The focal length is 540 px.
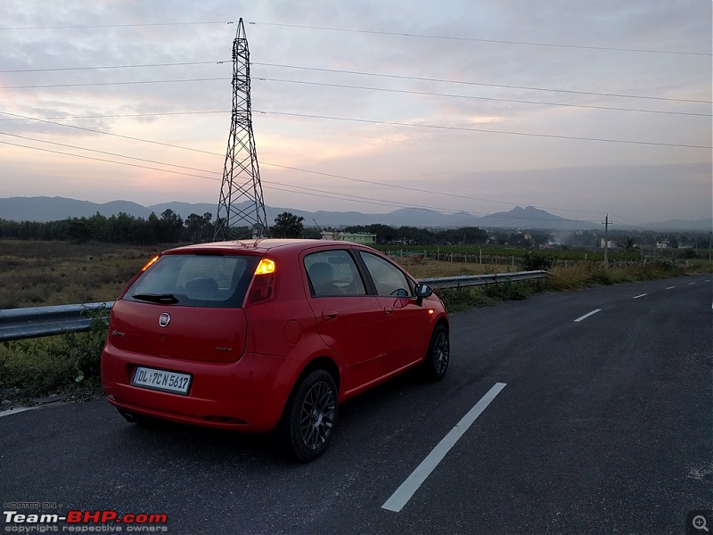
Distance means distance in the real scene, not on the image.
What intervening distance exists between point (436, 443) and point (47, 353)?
461cm

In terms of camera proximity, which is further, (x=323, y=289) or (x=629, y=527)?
(x=323, y=289)

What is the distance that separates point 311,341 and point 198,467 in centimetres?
121

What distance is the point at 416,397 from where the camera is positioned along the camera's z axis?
575 centimetres

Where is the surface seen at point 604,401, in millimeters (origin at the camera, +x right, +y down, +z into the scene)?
(2625, 1419, 5695)

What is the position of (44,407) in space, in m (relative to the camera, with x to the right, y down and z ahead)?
(-2.95, 1.32, 5.09)

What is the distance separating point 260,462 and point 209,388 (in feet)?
2.42

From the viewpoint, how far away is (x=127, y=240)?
63719 millimetres

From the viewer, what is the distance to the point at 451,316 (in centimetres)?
1188

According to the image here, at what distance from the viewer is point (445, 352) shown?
6570mm

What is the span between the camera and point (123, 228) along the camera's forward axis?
65688 millimetres

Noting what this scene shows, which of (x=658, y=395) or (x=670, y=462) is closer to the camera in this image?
(x=670, y=462)

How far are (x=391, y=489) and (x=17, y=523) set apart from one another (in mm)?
2240

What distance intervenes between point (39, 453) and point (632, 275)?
115 ft

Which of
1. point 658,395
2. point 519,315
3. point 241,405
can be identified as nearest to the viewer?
point 241,405

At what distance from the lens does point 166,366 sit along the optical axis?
3900mm

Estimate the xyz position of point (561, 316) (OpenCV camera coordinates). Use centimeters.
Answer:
(474, 114, 1243)

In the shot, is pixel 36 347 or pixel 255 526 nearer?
pixel 255 526

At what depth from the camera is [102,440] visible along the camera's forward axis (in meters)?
4.32

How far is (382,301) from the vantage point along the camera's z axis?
17.0 ft

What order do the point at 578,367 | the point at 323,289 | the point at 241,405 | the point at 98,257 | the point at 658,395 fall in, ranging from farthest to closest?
the point at 98,257, the point at 578,367, the point at 658,395, the point at 323,289, the point at 241,405

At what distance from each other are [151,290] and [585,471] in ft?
11.7

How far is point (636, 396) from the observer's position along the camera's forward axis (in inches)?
232
